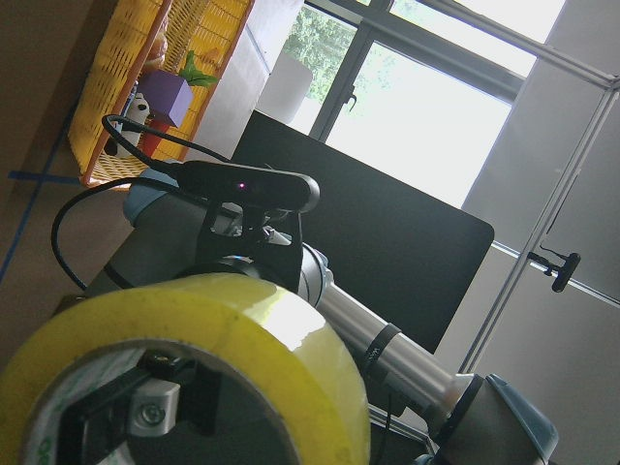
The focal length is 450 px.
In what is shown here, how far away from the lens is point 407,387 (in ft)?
1.898

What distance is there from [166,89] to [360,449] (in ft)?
2.020

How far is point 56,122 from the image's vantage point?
54.8 cm

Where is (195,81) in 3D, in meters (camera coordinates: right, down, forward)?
(-0.192, -0.256, 0.752)

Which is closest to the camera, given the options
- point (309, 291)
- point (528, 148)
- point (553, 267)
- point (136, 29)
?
point (309, 291)

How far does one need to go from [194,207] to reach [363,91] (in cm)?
250.1

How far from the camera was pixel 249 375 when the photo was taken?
14.7 cm

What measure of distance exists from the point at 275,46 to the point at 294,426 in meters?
1.282

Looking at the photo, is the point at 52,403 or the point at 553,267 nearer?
the point at 52,403

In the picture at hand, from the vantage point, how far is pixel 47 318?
0.747 metres

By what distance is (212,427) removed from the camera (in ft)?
0.629

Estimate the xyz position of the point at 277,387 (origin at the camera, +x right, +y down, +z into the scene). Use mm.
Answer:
(-11, 50, 146)

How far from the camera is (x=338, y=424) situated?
0.485 ft

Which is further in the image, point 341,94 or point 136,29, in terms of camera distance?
point 341,94

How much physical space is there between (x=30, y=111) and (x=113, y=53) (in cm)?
11.8

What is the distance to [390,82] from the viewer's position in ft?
8.828

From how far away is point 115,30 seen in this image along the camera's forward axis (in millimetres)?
543

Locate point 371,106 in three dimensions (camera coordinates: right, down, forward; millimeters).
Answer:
(366, -776, 2707)

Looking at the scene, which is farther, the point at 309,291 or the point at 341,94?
the point at 341,94

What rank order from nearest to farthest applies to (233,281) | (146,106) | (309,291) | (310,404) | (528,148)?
1. (310,404)
2. (233,281)
3. (309,291)
4. (146,106)
5. (528,148)

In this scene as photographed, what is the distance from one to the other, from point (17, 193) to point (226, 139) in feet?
2.470

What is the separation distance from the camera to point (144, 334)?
15.3 cm

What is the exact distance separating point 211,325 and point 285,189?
150mm
